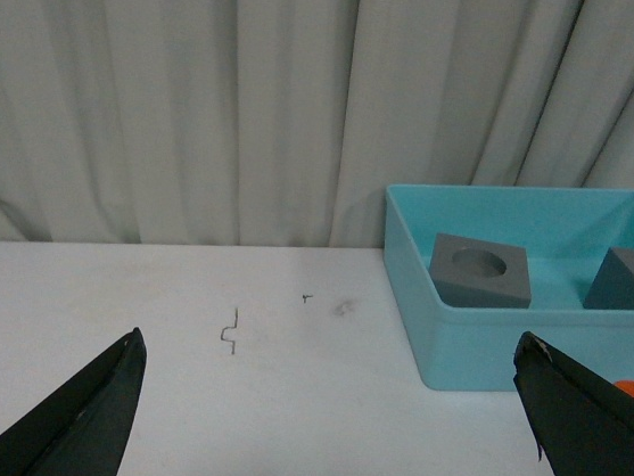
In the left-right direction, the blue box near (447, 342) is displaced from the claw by 128 mm to the right.
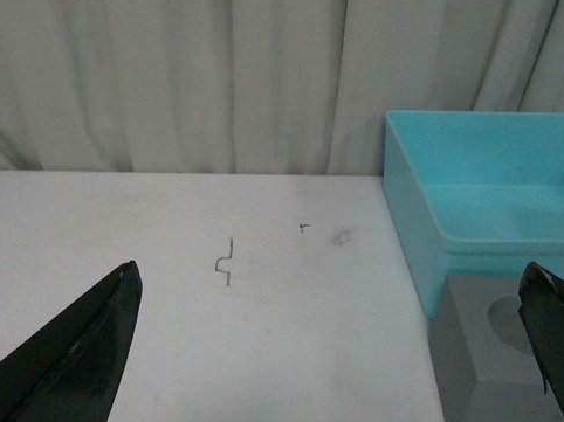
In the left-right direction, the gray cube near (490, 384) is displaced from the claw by 117 mm to the right.
